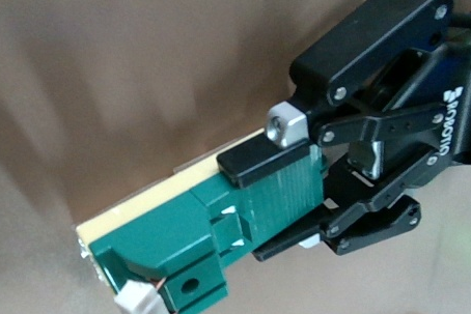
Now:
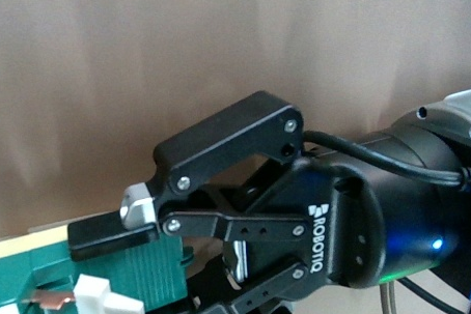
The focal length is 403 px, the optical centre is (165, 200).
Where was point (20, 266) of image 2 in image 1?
[191, 205]
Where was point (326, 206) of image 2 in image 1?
[460, 89]
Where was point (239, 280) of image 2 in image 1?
[373, 177]
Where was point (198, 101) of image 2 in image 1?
[315, 5]
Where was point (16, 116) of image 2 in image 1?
[155, 59]
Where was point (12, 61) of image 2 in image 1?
[148, 1]
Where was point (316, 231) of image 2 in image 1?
[448, 116]
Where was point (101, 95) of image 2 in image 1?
[228, 20]
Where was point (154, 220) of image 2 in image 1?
[306, 135]
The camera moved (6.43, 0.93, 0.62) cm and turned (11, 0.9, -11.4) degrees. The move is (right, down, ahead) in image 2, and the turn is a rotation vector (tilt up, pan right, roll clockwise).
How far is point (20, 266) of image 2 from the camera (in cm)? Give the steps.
In image 1: (191, 205)
Lens distortion: small
With the camera's turn undone = (191, 205) rotated by (-11, -0.9, 11.4) degrees = (176, 288)
Parallax in x = 176 - 20 = 156 px
Pixels from centre = 176 - 165 = 11 px
Depth = (focal length * move right - pixels from centre * move ahead) / parallax = (403 * 6.43 - 11 * 0.62) / 156 = (2591.29 - 6.82) / 156 = 2584.47 / 156 = 16.6 cm
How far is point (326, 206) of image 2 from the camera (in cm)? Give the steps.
In image 1: (460, 89)
Lens distortion: small
With the camera's turn undone = (460, 89) rotated by (-11, -0.9, 11.4) degrees = (453, 227)
Parallax in x = 453 - 326 = 127 px
Pixels from centre = 453 - 165 = 288 px
Depth = (focal length * move right - pixels from centre * move ahead) / parallax = (403 * 6.43 - 288 * 0.62) / 127 = (2591.29 - 178.56) / 127 = 2412.73 / 127 = 19.0 cm
